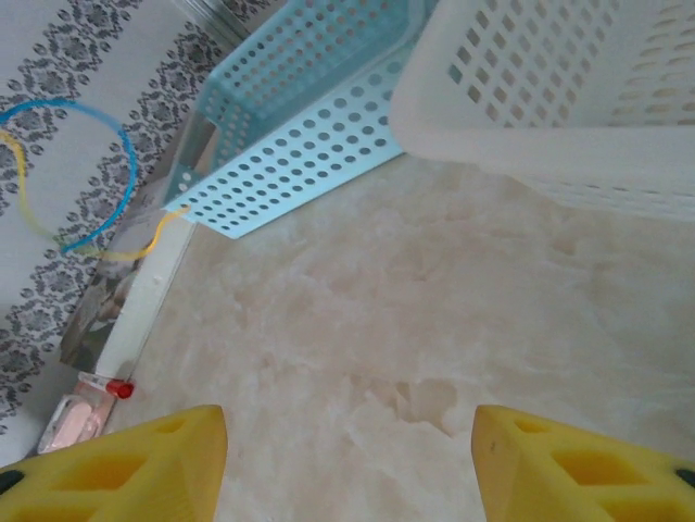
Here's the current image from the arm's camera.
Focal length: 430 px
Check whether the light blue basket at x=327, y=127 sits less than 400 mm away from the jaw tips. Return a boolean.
True

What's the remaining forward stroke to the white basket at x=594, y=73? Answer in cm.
18.5 cm

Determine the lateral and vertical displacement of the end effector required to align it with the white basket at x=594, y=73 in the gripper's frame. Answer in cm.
Right 13.5 cm, up 6.6 cm

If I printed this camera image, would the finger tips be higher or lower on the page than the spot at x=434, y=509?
Higher

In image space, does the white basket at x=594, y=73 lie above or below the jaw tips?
Above

